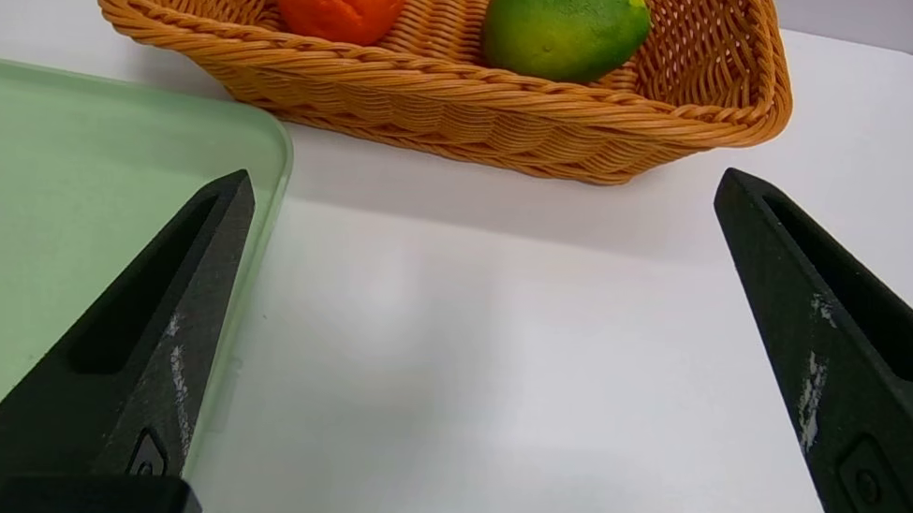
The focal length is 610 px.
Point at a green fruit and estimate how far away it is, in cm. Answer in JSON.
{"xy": [568, 13], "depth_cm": 29.9}
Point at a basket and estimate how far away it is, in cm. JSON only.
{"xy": [406, 93], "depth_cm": 24.8}
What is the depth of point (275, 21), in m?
0.36
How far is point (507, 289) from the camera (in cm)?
29.9
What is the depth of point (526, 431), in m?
0.26
